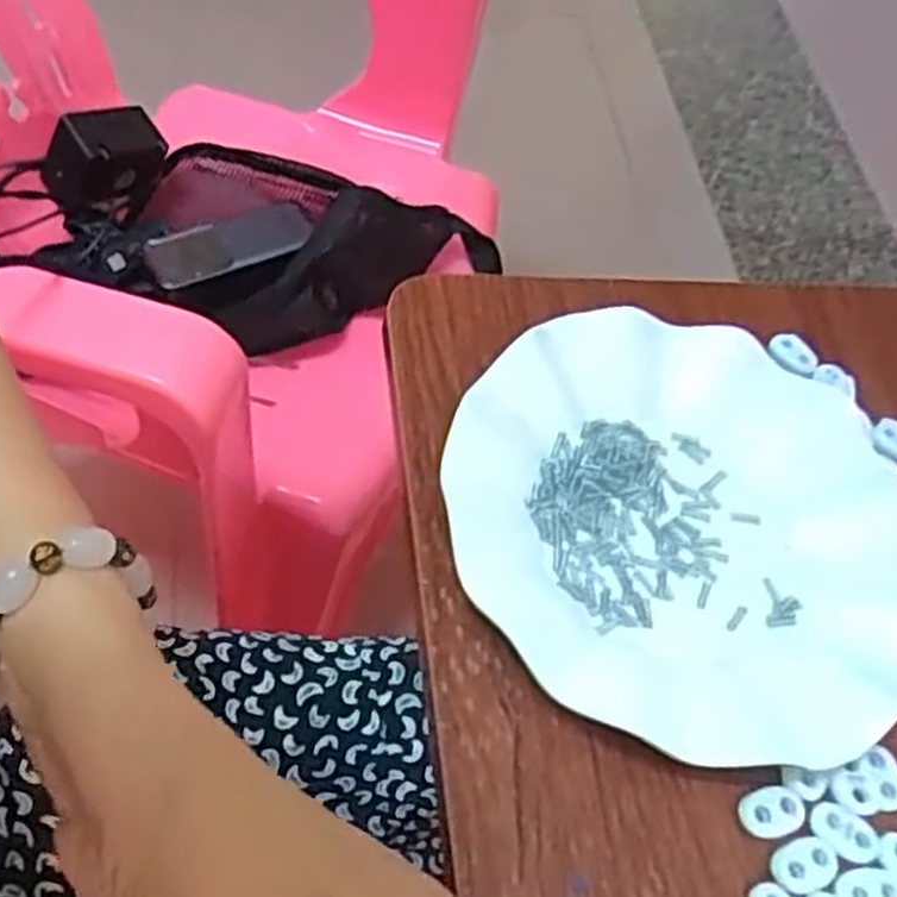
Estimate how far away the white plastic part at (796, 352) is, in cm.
43.4
